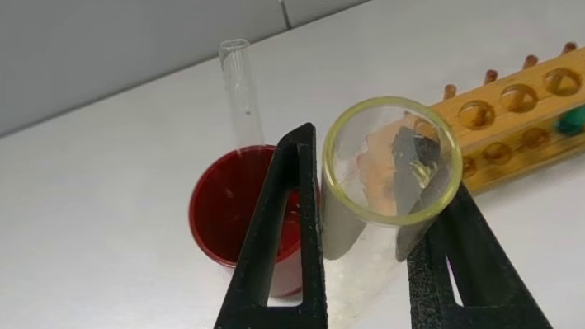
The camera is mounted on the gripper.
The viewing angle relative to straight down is 30 degrees.
